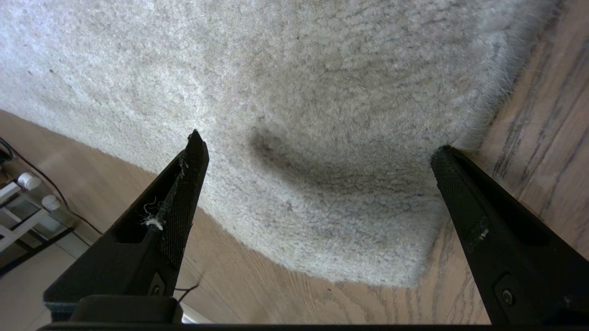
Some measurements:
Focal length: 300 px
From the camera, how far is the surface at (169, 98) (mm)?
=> 202
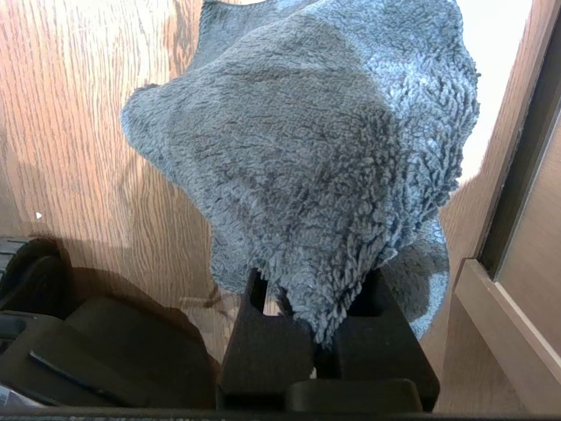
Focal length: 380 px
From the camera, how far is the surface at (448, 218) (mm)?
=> 513
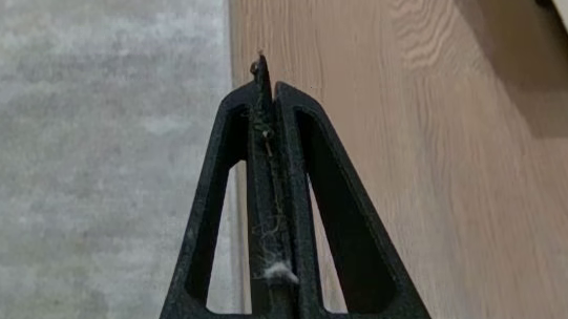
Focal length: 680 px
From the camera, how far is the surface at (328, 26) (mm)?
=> 1104
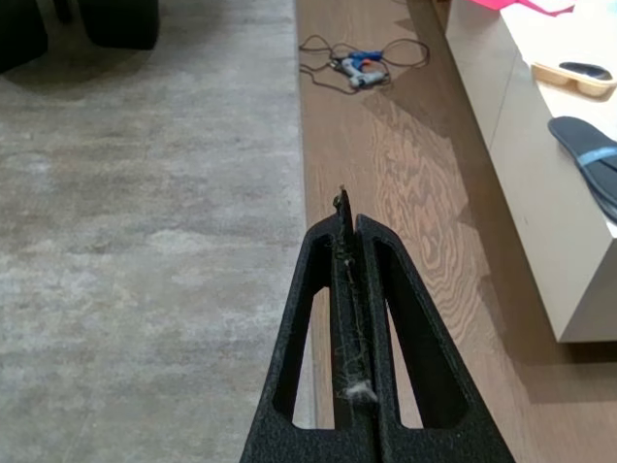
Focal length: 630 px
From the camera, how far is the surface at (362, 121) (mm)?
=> 1851
